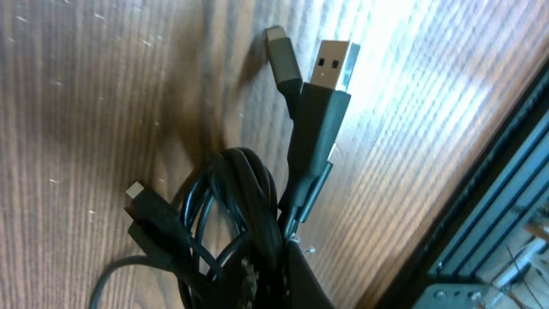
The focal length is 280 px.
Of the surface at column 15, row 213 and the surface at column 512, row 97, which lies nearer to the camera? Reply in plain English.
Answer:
The surface at column 15, row 213 is nearer.
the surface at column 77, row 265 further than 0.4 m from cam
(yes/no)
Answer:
No
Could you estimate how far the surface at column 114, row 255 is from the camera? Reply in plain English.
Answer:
Somewhere near 0.168 m.
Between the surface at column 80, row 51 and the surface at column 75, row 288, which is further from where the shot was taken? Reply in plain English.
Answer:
The surface at column 75, row 288 is further.
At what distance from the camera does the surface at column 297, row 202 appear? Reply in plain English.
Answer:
The depth is 0.099 m.
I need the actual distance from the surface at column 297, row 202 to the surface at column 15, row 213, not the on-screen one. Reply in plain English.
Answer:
Around 0.148 m, point to point.
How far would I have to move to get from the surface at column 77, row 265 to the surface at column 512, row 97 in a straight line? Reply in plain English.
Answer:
The distance is about 0.288 m.
